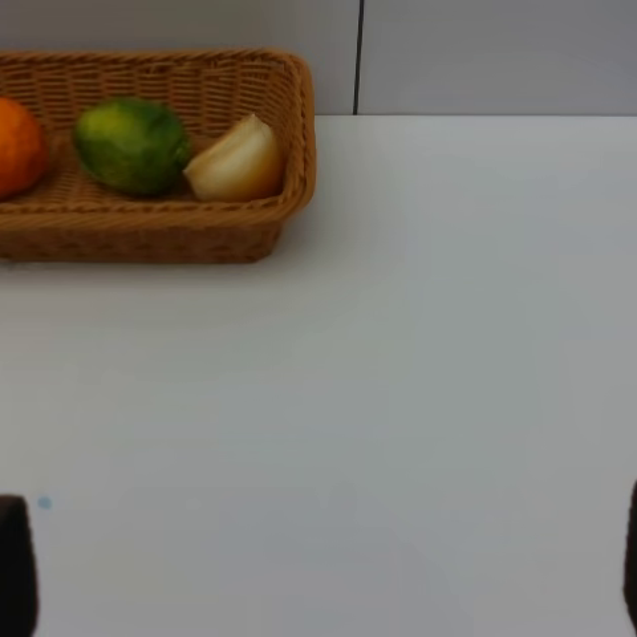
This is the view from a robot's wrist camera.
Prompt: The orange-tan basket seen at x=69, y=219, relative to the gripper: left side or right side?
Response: left

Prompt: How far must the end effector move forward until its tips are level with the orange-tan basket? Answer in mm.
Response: 372

